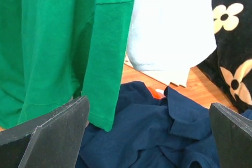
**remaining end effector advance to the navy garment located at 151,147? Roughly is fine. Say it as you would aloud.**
four centimetres

